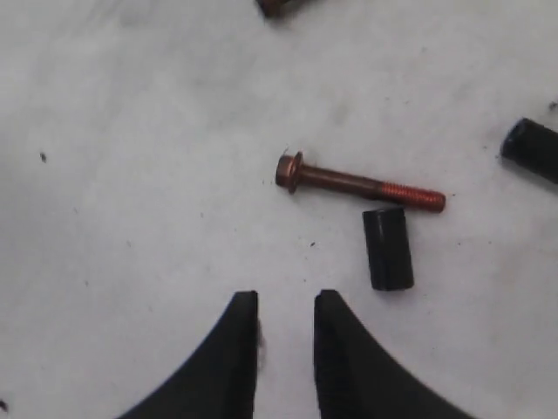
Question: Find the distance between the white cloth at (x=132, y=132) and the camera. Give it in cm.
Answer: Roughly 21.9 cm

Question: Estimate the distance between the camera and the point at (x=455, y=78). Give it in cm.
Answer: Roughly 18.8 cm

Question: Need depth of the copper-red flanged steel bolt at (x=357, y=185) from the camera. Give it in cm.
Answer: Roughly 18.9 cm

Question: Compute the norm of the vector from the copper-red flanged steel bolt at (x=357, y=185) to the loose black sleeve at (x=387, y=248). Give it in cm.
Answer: Roughly 3.0 cm

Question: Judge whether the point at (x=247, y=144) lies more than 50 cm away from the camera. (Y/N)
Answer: N

